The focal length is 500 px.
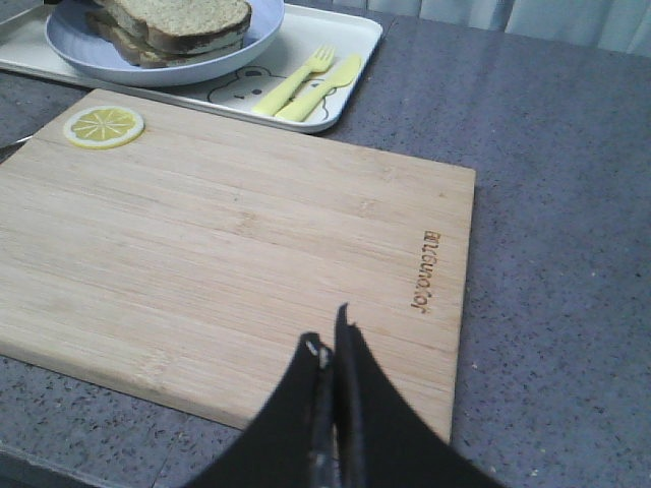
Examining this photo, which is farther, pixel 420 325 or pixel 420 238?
pixel 420 238

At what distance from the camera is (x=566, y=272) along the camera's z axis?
339 millimetres

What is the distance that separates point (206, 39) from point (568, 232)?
1.096 ft

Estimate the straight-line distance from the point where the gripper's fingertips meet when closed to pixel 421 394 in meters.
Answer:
0.14

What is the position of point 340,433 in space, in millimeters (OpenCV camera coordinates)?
(3, 36, 91)

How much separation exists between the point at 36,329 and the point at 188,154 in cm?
16.8

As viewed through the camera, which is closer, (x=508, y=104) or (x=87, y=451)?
(x=87, y=451)

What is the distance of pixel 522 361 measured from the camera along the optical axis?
11.14 inches

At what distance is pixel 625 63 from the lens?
2.029ft

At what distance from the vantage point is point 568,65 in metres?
0.60

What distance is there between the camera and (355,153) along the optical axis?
394 mm

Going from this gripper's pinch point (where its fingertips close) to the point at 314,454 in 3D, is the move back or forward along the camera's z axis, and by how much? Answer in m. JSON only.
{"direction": "back", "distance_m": 0.048}

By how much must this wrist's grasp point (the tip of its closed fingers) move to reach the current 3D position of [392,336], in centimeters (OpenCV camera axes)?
(3.4, 2.4, 15.1)

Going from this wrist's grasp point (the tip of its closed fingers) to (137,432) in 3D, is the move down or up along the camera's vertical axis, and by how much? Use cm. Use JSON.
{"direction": "down", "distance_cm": 6.2}

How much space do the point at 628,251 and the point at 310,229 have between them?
0.748 ft

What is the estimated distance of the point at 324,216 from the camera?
0.34 metres

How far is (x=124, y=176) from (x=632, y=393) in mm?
340

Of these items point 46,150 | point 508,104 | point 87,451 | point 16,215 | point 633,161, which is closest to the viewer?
point 87,451

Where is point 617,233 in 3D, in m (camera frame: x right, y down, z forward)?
(0.219, 0.001, 0.374)

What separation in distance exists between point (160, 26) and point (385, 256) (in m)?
0.28

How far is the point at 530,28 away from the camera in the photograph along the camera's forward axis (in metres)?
0.66

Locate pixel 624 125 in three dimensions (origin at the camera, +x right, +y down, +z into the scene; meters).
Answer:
(0.298, -0.106, 0.500)

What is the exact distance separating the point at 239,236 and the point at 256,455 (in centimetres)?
25.3

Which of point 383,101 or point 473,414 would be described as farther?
point 383,101

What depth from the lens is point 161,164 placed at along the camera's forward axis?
365 millimetres

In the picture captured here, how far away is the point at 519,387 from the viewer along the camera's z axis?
0.888ft

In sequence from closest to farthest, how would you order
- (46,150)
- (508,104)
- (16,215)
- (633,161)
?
(16,215) < (46,150) < (633,161) < (508,104)
